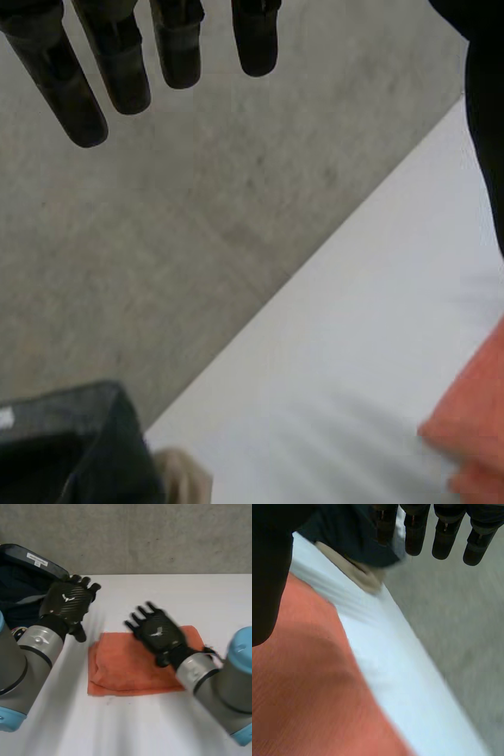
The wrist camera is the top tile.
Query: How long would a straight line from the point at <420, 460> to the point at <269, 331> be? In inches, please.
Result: 13.5 in
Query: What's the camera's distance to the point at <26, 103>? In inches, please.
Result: 24.1 in
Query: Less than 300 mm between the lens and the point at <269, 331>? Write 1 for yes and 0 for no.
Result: 0
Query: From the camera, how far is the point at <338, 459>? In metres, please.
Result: 0.341 m
